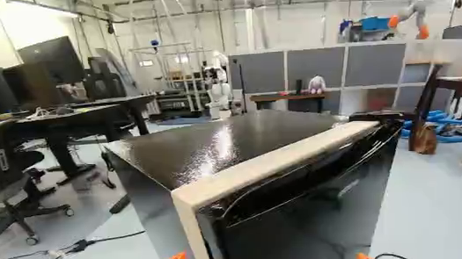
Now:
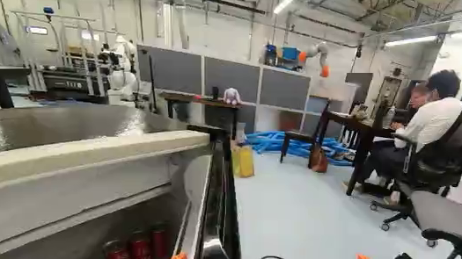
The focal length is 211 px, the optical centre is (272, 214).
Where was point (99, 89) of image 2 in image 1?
[197, 104]
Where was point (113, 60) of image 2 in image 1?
[212, 74]
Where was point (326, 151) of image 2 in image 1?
[432, 127]
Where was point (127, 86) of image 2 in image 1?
[224, 96]
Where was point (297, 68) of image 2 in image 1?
[388, 36]
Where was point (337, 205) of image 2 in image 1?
[460, 192]
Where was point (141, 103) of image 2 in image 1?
[235, 110]
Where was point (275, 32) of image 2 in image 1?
[350, 5]
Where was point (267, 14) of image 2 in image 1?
out of view
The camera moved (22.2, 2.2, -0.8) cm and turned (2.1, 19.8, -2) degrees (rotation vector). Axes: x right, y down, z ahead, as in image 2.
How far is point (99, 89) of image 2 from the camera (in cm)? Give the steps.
Same point in image 1: (197, 104)
Lens distortion: small
Without the rotation = (197, 104) rotated by (-2.1, -19.8, 2) degrees = (107, 87)
Disparity in x = 107 - 99 = 8 px, too small to triangulate
Estimated depth ≈ 422.5 cm
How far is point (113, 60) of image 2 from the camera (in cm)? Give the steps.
Same point in image 1: (212, 74)
Lens distortion: too large to triangulate
Estimated depth ≈ 214.2 cm
